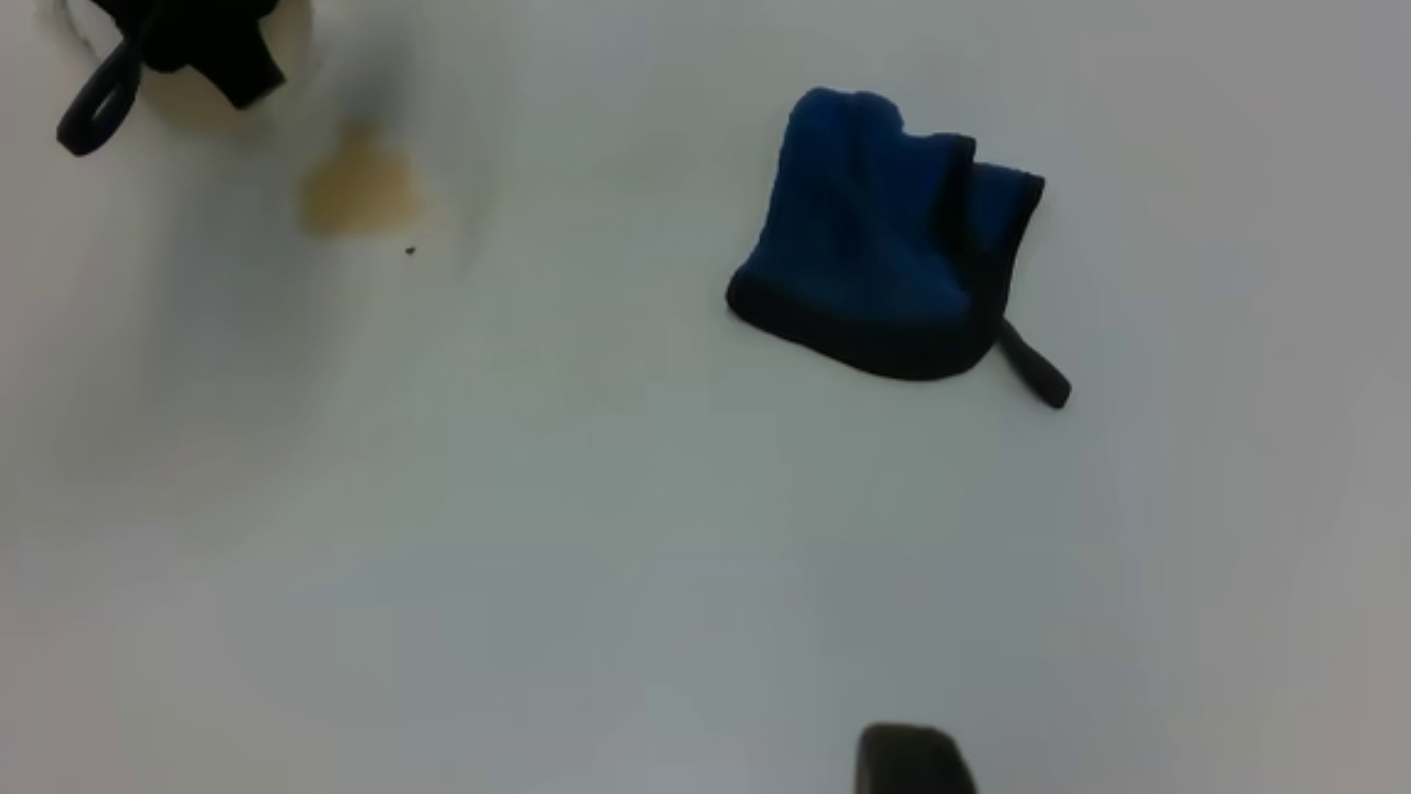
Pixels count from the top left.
More than 3 in wide: is that true of the stain at (x=360, y=192)? (Y/N)
Answer: N
